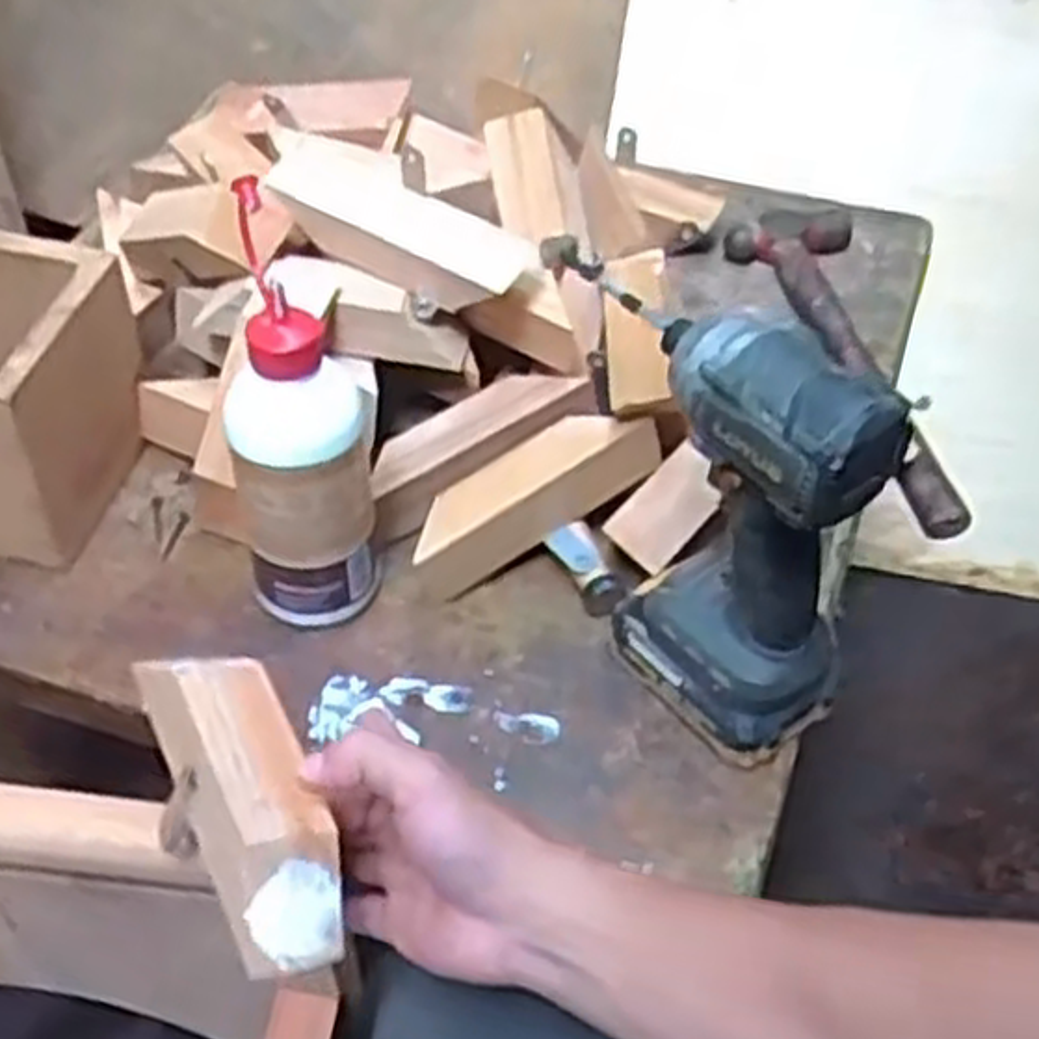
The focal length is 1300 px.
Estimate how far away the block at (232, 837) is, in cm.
52.9
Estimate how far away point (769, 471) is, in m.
0.592
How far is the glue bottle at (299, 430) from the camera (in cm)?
64.4
